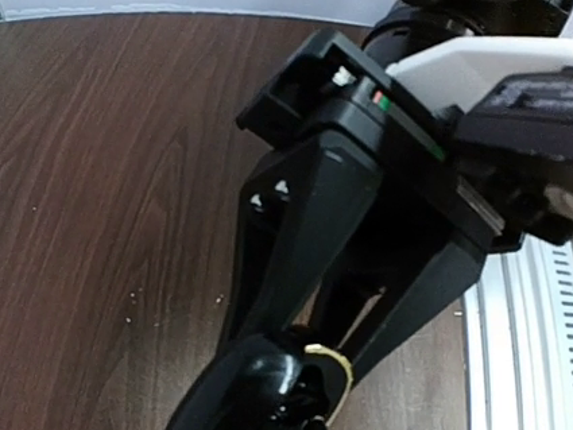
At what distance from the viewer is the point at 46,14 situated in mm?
622

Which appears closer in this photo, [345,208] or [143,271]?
[345,208]

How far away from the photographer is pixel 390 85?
12.7 centimetres

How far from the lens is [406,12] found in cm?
16.1

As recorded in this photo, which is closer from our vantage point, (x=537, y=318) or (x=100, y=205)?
(x=537, y=318)

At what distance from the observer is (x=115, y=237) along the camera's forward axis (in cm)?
38.6

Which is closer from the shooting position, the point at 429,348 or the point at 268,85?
the point at 268,85

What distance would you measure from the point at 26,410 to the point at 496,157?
1.196 feet

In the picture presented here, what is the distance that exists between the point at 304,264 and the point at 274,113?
51 mm

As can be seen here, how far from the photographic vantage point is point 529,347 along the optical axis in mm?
336

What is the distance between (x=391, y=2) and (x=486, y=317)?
47.1 centimetres

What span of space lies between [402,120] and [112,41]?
55.1 centimetres

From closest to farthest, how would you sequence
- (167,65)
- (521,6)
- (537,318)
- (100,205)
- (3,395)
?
(521,6) < (3,395) < (537,318) < (100,205) < (167,65)

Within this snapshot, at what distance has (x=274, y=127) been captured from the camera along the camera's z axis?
14.5 cm

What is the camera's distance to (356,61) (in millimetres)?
123

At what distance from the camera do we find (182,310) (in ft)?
1.149

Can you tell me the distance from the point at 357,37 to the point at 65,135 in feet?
1.276

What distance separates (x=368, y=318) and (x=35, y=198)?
39.4 centimetres

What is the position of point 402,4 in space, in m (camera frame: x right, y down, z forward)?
(0.046, -0.086, 0.168)

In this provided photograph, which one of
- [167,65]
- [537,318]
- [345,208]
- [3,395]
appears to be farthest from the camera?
[167,65]

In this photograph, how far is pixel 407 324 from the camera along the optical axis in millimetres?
128

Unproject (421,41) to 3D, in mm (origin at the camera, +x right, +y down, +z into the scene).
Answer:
(48, -64, 152)

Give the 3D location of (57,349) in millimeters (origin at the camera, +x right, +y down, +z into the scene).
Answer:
(-187, 105, 325)
